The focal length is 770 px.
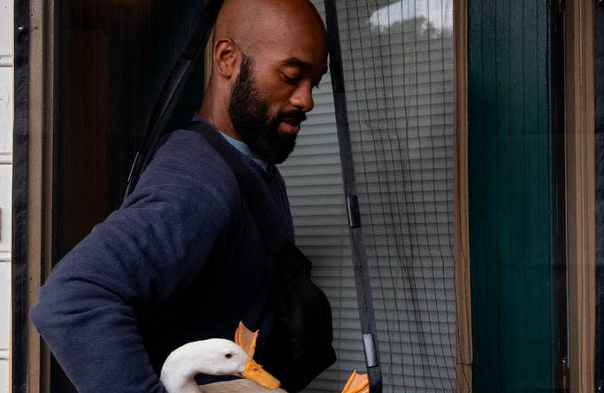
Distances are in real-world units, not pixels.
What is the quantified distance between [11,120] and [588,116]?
123cm

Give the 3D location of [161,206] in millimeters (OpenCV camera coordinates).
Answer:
(-214, 16, 1169)

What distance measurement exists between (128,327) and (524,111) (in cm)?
93

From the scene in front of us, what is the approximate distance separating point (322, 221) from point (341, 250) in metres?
0.08

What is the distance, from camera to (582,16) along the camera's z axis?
62.9 inches

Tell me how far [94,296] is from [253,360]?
288 millimetres

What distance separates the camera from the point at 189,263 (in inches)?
46.4

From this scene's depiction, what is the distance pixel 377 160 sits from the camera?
4.73 ft

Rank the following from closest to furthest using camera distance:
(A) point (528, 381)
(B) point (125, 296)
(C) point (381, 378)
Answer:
1. (B) point (125, 296)
2. (C) point (381, 378)
3. (A) point (528, 381)

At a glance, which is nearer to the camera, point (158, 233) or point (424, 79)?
point (158, 233)

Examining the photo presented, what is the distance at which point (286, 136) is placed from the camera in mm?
1405

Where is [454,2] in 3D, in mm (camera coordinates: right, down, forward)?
(292, -373, 1534)

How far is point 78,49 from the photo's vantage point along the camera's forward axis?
5.17 feet

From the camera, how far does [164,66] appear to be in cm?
160

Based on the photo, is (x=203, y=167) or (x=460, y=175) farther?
(x=460, y=175)

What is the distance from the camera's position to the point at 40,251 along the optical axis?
4.97 ft

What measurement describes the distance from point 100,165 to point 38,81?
0.66ft

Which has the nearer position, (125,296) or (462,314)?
(125,296)

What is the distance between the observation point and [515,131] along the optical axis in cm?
159

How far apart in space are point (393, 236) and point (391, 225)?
0.07ft

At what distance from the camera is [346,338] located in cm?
152

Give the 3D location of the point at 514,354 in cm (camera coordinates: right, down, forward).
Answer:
(42, 32, 155)

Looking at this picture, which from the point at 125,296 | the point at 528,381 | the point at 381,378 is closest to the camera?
the point at 125,296
